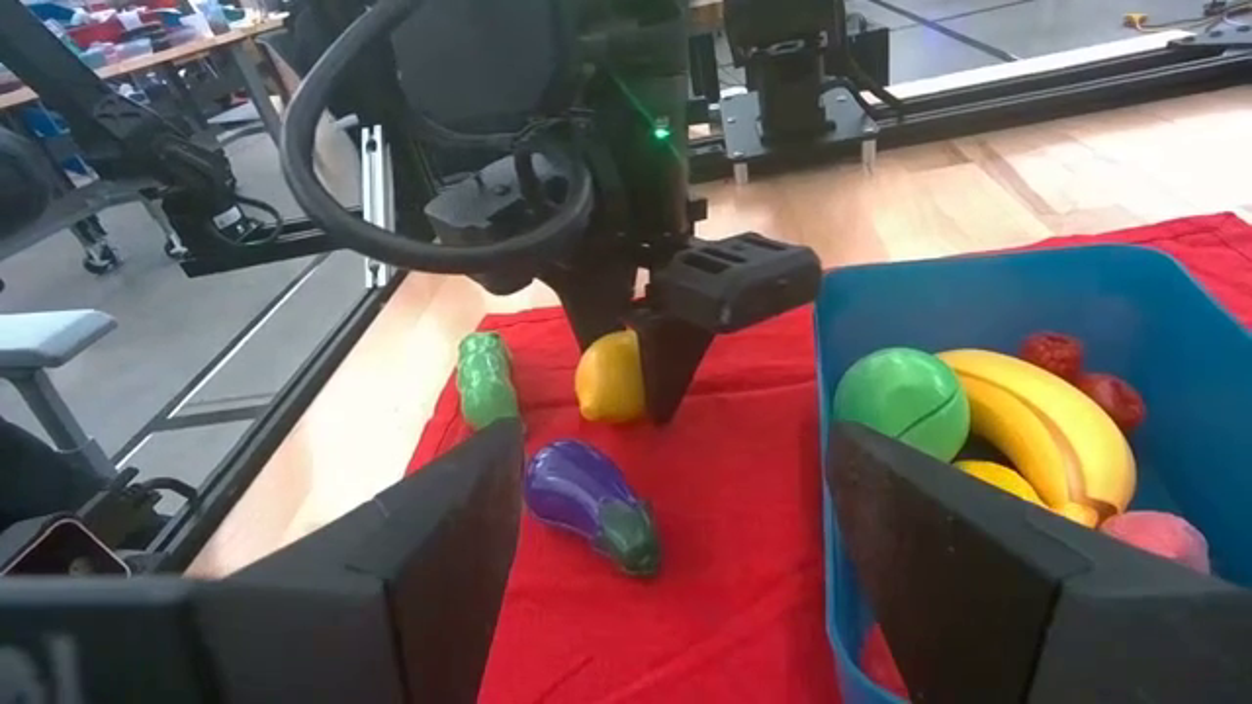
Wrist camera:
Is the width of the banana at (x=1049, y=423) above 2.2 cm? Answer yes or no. yes
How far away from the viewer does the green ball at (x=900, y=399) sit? roughly 22.8 cm
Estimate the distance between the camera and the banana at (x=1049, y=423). roughly 22.1 cm
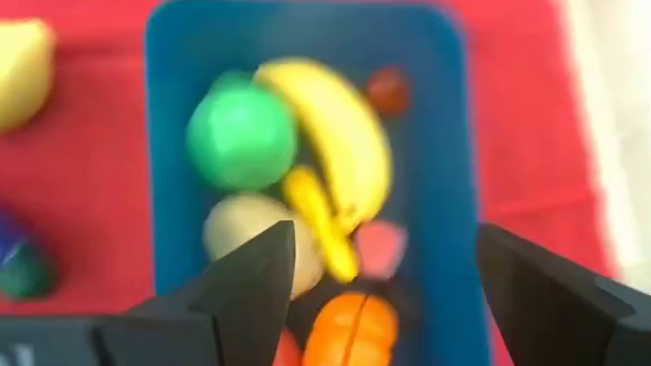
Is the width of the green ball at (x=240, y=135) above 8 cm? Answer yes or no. no
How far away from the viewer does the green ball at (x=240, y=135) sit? roughly 15.7 cm
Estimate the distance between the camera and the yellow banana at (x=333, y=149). roughly 18.2 cm
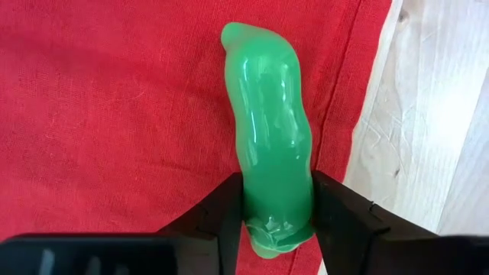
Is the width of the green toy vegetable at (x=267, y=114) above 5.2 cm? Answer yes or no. no
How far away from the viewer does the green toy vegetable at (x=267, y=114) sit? roughly 8.0 cm
